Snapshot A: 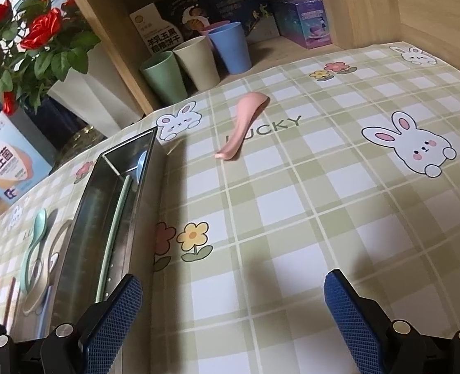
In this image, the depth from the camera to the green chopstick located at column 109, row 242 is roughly 250mm.
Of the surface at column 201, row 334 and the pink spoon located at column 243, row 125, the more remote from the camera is the pink spoon located at column 243, row 125.
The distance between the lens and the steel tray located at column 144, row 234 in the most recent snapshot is 209mm.
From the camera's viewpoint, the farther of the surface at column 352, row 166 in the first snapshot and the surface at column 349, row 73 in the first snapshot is the surface at column 349, row 73 in the first snapshot.
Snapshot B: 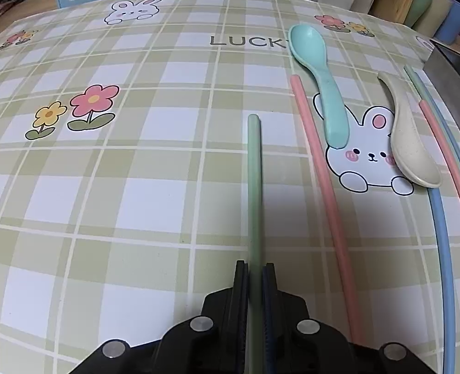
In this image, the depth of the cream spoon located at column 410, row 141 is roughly 172mm.
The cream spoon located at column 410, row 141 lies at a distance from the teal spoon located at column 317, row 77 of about 84mm.
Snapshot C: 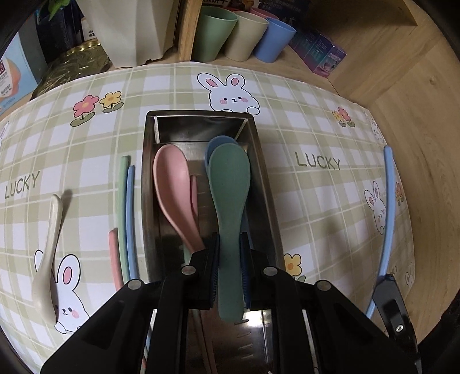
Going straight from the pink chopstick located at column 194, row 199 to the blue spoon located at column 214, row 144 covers 53mm.
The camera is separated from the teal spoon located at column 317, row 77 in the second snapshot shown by 196mm.
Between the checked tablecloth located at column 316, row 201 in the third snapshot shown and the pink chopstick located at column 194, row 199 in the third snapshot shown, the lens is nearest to the pink chopstick.
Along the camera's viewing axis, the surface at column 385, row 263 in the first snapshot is 143mm out.
